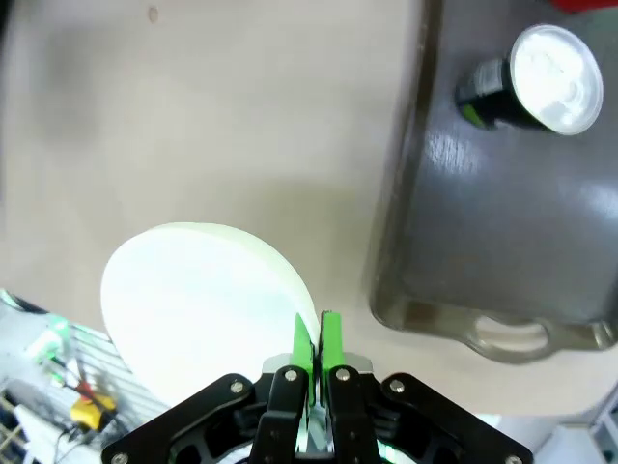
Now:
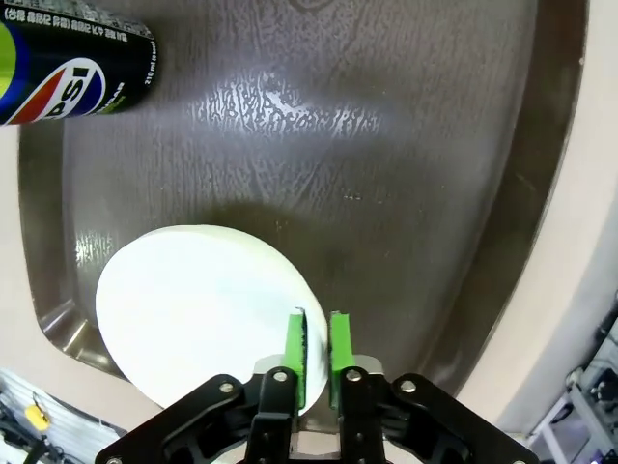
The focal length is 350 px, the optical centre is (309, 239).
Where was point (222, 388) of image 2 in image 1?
on the gripper
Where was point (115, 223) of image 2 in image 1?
[463, 209]
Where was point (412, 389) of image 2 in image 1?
on the gripper
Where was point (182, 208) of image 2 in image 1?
[516, 198]
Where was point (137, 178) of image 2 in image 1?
[489, 176]
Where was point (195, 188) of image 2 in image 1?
[526, 185]
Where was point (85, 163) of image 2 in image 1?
[445, 162]
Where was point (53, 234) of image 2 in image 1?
[402, 219]
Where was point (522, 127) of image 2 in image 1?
out of view
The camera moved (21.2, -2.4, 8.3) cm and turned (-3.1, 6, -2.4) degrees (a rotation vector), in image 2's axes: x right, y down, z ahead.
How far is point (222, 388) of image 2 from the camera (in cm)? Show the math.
Same point in image 1: it moves with the camera, so can't triangulate
Depth: about 9.4 cm
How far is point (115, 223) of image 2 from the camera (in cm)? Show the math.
Same point in image 1: (463, 209)
Lens distortion: too large to triangulate
Depth: about 18.7 cm
